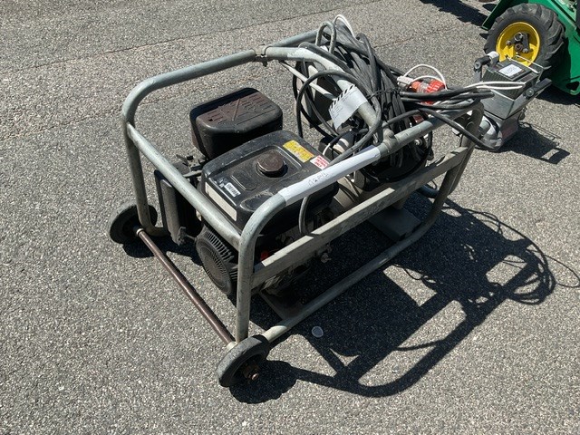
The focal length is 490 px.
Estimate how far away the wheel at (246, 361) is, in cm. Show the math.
Opposite edges: (217, 381), (269, 343)
Actual size ≈ 17.4 cm
Apparent size = √((269 − 217)² + (381 − 343)²) = 64 px
Distance = focal length × actual size / apparent size = 490 × 17.4 / 64 = 133.2 cm
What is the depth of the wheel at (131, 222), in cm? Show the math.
Opposite edges: (112, 240), (151, 205)
Actual size ≈ 17.4 cm
Apparent size = √((151 − 112)² + (240 − 205)²) = 52 px
Distance = focal length × actual size / apparent size = 490 × 17.4 / 52 = 164.0 cm
